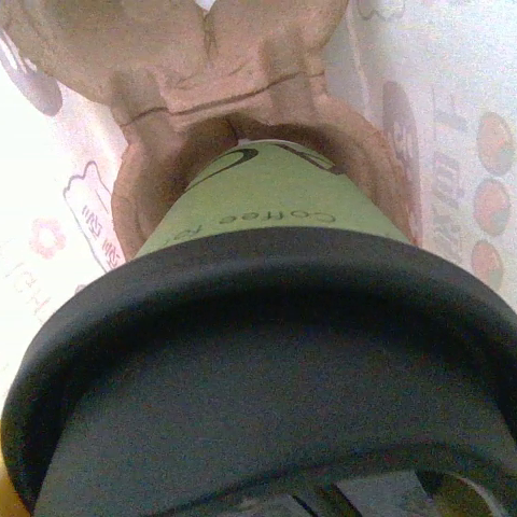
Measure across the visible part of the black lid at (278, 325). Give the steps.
Physical size ≈ 3.4 cm
Endpoints: (278, 228), (278, 491)
Apparent size = 491 − 228 = 263 px
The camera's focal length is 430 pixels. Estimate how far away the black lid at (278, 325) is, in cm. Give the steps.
Depth = focal length × physical size ÷ apparent size = 430 × 3.4 ÷ 263 = 5.6 cm
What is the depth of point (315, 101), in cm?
14.3
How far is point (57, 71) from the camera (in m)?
0.132
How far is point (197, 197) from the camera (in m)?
0.101
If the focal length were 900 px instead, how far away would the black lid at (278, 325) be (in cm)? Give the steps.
Depth = focal length × physical size ÷ apparent size = 900 × 3.4 ÷ 263 = 11.6 cm
